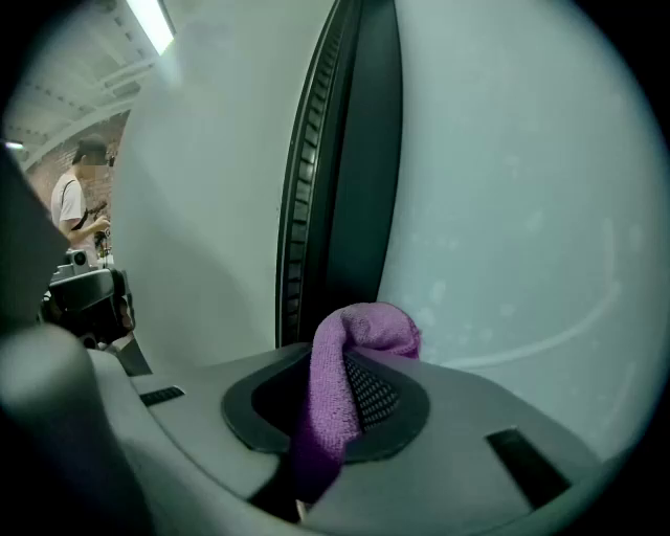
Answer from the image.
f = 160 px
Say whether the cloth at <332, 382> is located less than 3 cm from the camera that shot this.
Nope.
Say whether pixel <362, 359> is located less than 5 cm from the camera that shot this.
Nope.
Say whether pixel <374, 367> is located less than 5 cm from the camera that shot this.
Nope.
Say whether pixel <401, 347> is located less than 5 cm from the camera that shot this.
Nope.
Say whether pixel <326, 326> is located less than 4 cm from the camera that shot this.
Nope.
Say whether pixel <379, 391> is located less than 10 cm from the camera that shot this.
Yep.
